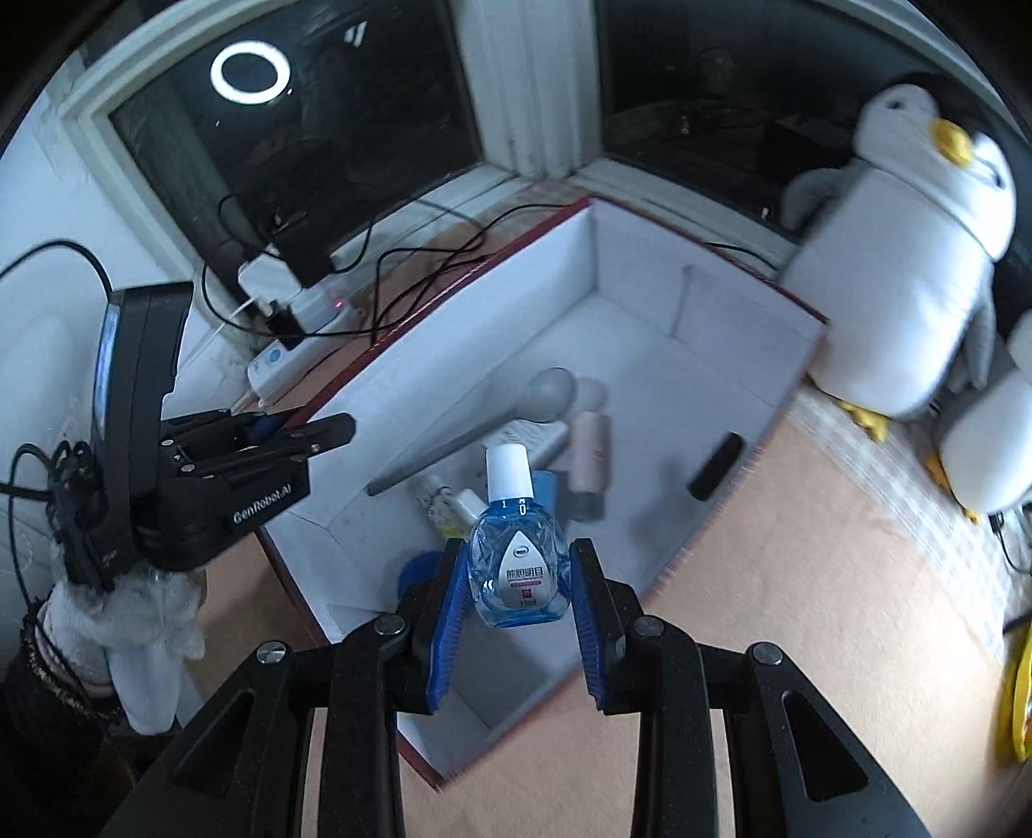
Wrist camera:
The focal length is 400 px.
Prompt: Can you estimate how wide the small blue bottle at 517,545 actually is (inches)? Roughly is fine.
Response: 1 in wide.

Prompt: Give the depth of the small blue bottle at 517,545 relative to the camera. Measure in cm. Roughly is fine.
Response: It's roughly 11 cm from the lens.

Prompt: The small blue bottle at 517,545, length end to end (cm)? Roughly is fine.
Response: I make the small blue bottle at 517,545 about 6 cm.

